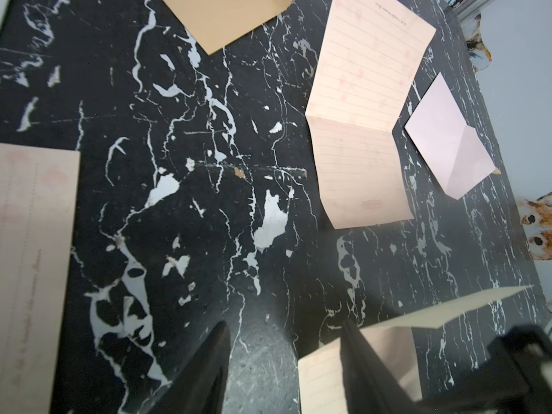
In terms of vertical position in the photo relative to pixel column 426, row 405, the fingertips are further up.
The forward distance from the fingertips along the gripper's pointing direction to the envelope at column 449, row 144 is 0.313 m.
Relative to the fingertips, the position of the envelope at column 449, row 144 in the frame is higher.
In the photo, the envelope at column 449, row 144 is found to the right of the gripper.
